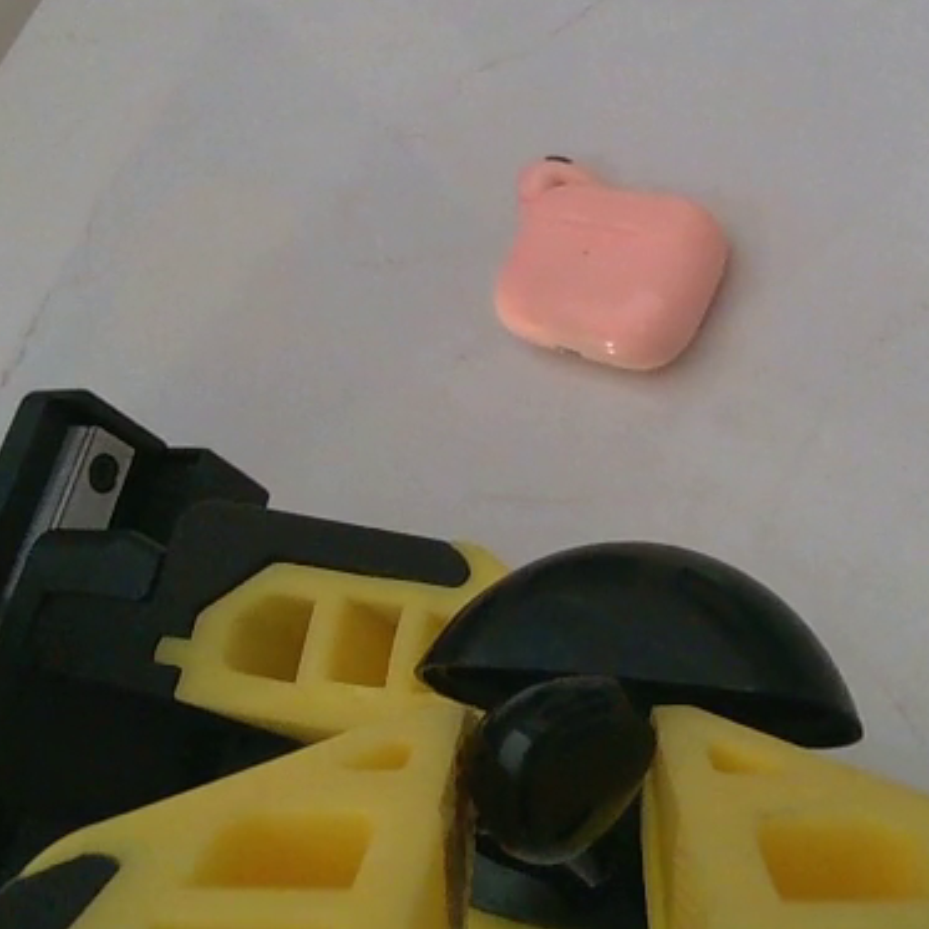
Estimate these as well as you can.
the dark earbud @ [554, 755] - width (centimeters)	1.6
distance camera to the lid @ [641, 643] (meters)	0.095
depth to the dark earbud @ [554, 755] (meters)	0.078
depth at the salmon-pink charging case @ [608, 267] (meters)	0.238
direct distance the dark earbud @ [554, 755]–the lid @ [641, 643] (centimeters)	1.9
